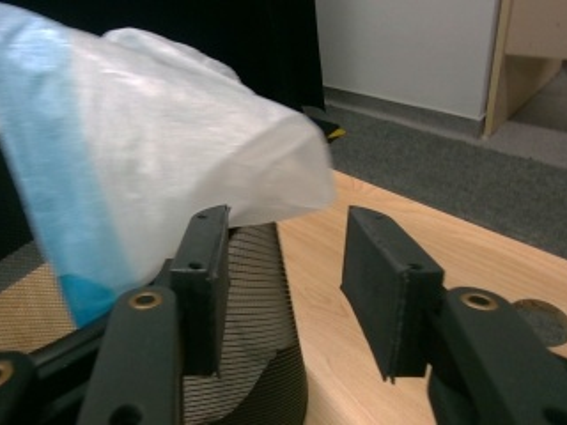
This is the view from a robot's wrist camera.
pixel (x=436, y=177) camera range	1.42 meters
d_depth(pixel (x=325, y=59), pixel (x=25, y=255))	0.38 meters
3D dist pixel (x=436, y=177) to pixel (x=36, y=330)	1.31 meters
